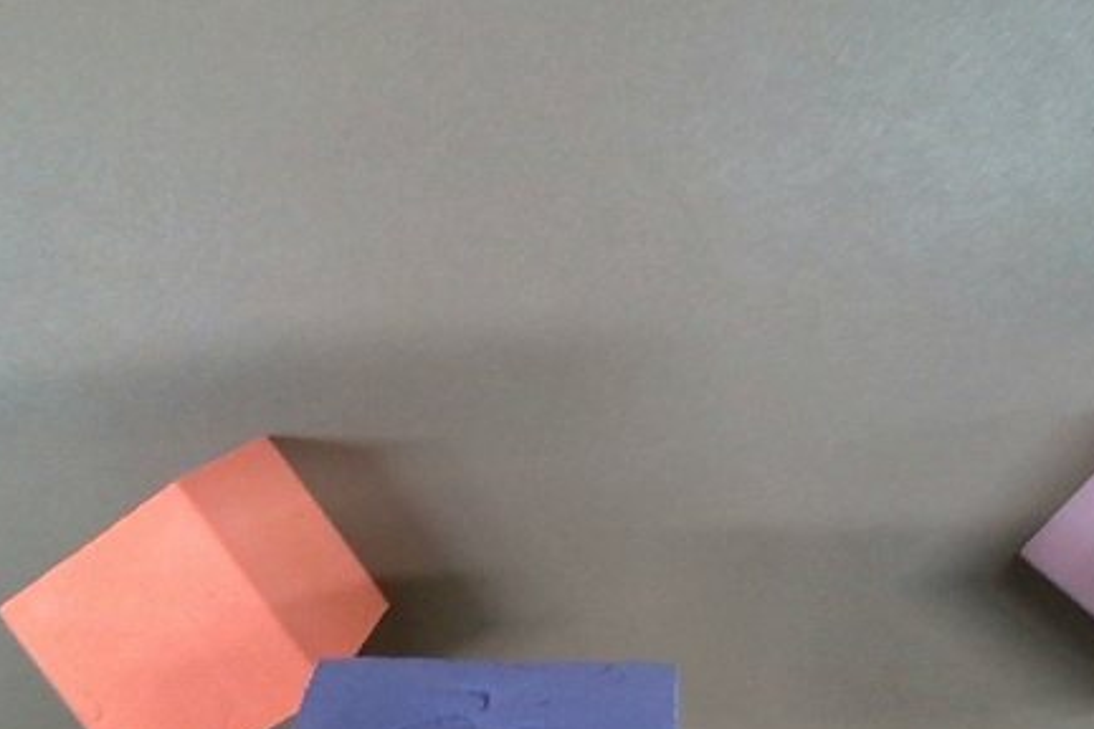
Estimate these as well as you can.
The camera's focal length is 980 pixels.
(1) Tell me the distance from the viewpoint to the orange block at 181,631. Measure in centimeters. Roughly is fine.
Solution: I'd say 23 centimeters.
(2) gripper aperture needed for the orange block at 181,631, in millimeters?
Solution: About 80 millimeters.
